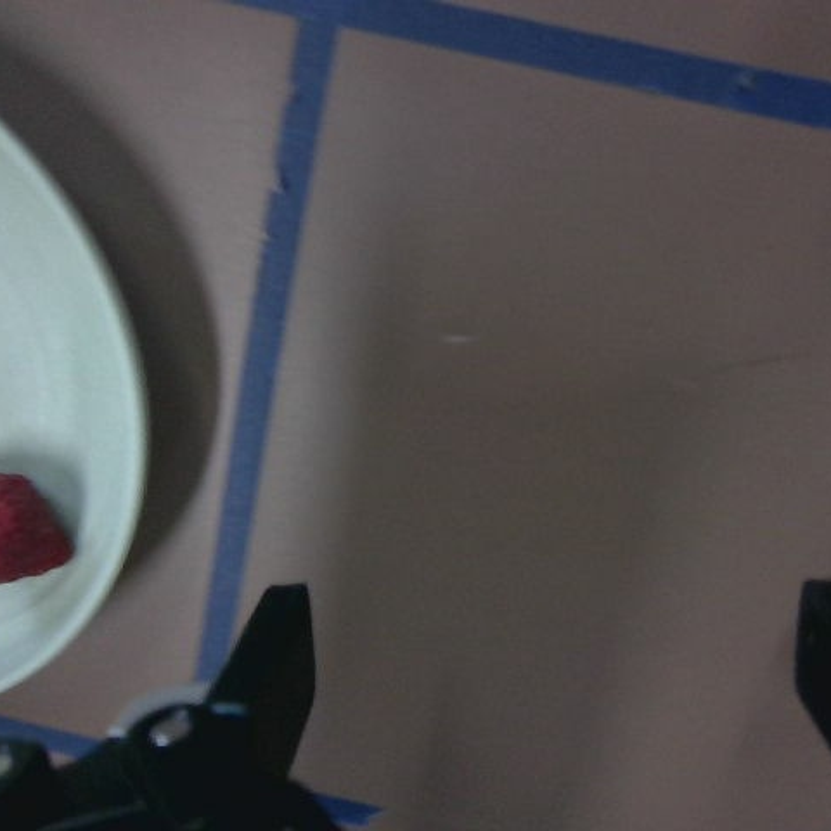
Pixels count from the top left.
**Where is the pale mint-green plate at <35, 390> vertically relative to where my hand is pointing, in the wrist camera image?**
Up: 3.1 centimeters

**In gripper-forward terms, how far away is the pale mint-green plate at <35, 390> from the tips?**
Approximately 6.5 centimeters

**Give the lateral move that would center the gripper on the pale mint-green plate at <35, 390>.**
Left: 13.7 centimeters

